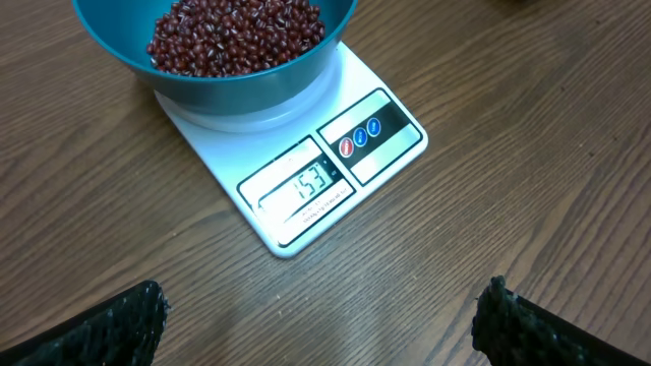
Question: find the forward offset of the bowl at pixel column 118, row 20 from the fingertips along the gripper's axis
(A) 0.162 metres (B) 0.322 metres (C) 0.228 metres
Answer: A

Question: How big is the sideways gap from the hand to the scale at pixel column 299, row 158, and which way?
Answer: Left: 0.020 metres.

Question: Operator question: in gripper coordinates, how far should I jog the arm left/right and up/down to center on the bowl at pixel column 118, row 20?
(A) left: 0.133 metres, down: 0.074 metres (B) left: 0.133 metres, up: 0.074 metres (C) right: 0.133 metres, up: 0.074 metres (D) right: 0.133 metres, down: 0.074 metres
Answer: B

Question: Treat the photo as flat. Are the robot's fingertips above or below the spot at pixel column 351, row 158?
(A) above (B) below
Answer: B

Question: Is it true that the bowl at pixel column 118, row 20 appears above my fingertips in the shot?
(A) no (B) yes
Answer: B

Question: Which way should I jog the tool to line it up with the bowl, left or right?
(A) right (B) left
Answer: B

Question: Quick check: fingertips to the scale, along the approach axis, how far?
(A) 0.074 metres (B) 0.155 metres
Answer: B

